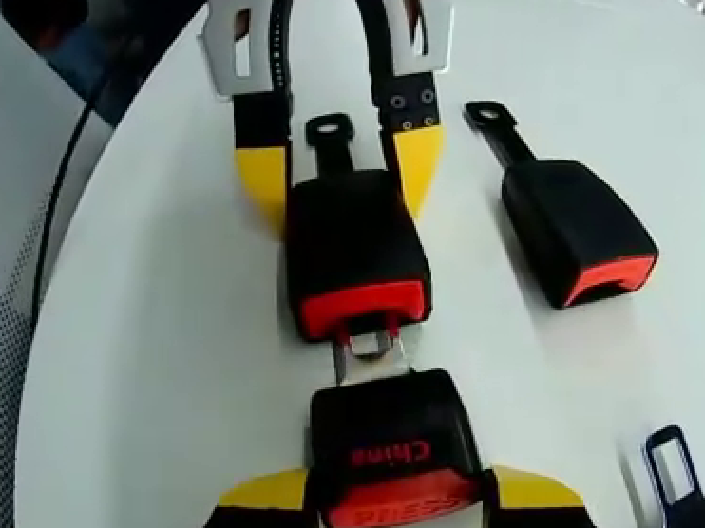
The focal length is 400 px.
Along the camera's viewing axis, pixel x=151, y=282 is 18 cm out.
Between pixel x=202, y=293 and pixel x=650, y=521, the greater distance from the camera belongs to pixel x=202, y=293.
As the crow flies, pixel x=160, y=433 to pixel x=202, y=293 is 7 cm.
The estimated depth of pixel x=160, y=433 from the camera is 14 cm.
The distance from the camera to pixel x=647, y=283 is 16 cm.
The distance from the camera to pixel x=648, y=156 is 23 cm.
